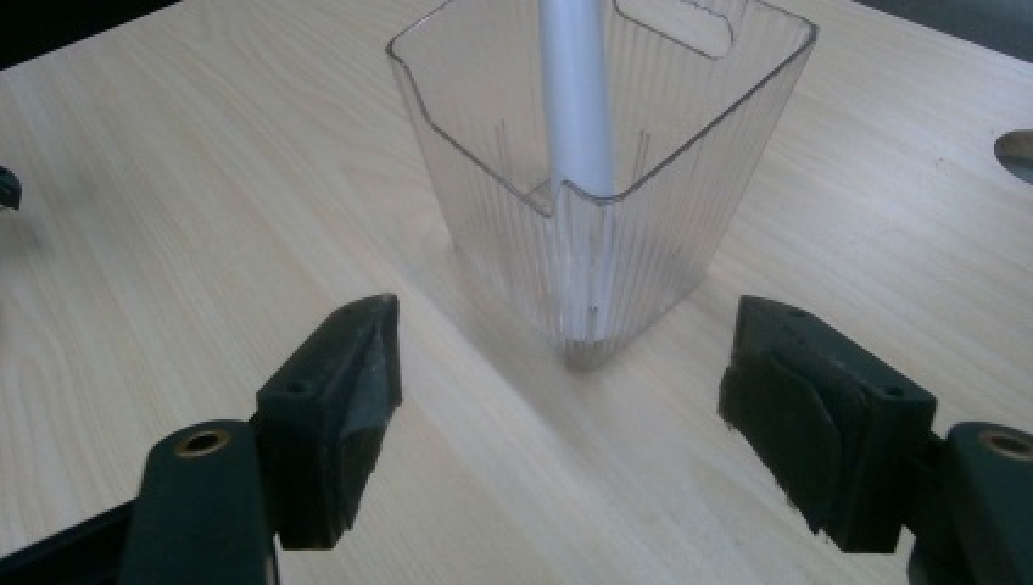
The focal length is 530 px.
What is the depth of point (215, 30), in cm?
40.9
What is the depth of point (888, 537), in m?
0.070
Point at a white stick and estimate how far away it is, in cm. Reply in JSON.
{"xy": [585, 74], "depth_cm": 19.1}
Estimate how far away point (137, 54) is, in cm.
39.6
